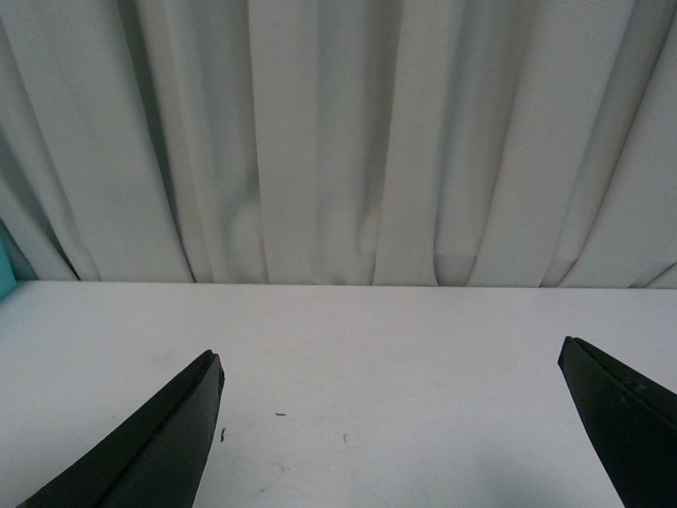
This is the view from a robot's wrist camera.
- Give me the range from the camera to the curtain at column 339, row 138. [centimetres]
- 44.9 cm.
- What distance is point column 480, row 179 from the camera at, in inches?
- The camera is 19.2 in from point column 480, row 179.
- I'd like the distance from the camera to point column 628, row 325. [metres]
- 0.513 m or so.
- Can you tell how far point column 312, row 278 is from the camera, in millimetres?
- It's about 578 mm away.
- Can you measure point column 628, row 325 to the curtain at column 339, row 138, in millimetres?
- My estimate is 419 mm.
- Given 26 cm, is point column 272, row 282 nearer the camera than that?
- nope
